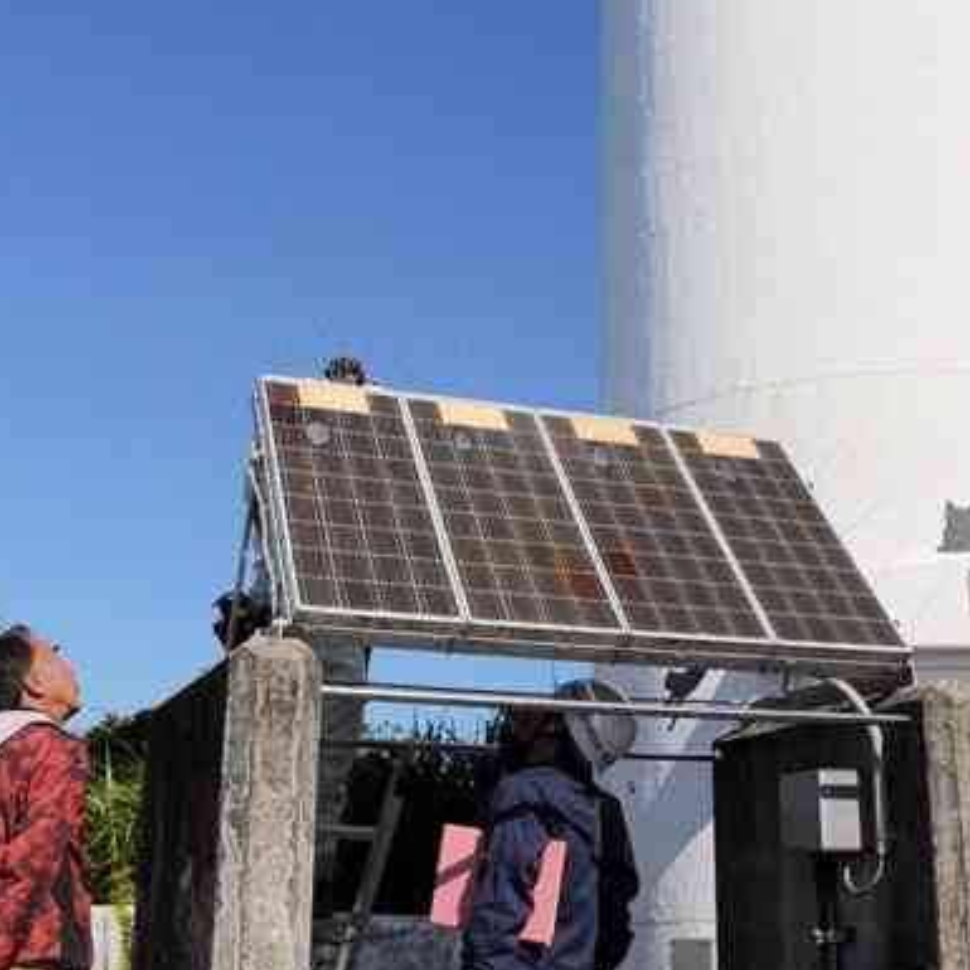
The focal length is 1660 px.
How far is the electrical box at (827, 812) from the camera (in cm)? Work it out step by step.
Edge pixels: (822, 768), (822, 855)
Real size: about 29.1 cm
Apparent size = 855 - 768 = 87 px
Distance from the camera = focal length * real size / apparent size = 1660 * 29.1 / 87 = 555.2 cm
